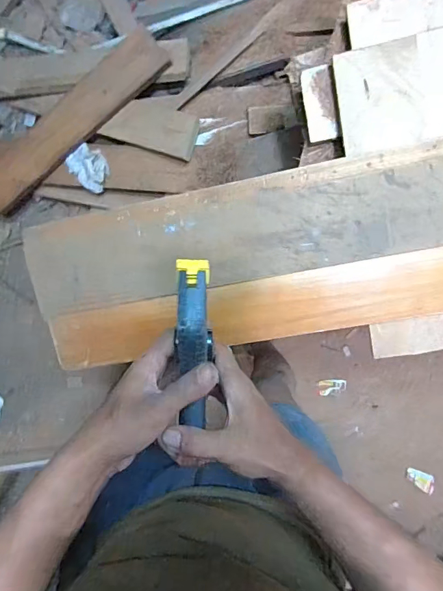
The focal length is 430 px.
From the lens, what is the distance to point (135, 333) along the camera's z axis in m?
0.699

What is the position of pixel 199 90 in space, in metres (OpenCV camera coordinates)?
(-0.058, -0.527, 1.101)

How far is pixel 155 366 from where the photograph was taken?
0.392m

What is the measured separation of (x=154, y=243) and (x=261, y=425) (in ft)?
1.163

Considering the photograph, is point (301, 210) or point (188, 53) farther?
point (188, 53)

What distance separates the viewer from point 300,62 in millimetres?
675

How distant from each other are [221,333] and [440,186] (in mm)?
370

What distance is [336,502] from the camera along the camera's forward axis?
0.381 metres

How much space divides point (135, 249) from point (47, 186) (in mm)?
730

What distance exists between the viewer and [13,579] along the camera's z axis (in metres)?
0.332

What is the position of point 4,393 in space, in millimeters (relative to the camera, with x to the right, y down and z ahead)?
(-761, 342, 1499)

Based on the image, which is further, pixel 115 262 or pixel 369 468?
pixel 369 468

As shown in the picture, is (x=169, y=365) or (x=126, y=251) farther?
(x=126, y=251)

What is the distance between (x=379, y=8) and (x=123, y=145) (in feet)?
2.384

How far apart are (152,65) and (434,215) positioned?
80.9 centimetres

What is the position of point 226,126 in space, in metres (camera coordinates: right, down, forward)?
(0.013, -0.448, 1.134)

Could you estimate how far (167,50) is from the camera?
1056 mm

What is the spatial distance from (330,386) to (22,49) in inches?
53.16

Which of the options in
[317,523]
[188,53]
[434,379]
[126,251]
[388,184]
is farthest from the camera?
[434,379]

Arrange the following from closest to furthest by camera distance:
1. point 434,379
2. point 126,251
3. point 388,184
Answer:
point 388,184
point 126,251
point 434,379

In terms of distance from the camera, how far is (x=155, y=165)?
1128mm

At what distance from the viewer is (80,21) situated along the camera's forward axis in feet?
3.834

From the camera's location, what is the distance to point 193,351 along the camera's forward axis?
0.357m
